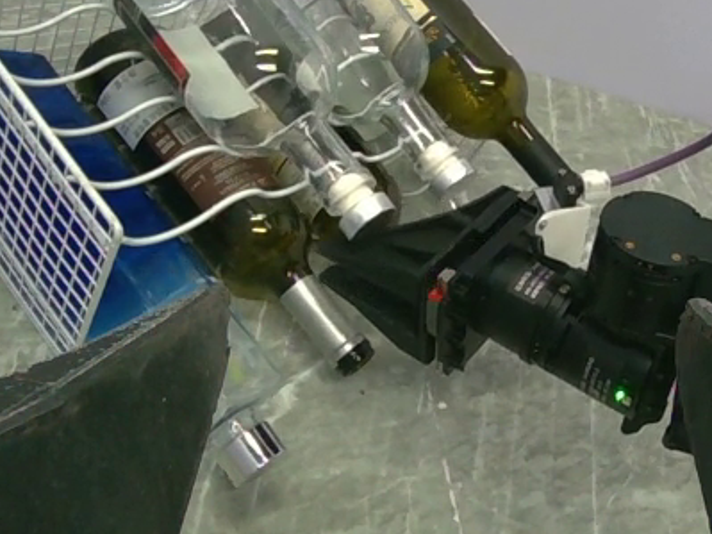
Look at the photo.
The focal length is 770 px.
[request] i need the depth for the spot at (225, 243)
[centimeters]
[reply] ~53.2 centimeters
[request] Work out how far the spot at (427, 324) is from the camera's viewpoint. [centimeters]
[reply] ~44.0 centimeters
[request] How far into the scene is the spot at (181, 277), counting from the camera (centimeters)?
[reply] ~48.3 centimeters
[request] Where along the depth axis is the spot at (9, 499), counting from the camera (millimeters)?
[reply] ~86 millimeters
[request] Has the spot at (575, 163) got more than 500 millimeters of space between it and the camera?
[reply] yes
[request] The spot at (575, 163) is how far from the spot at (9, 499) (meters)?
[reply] ~0.829 meters
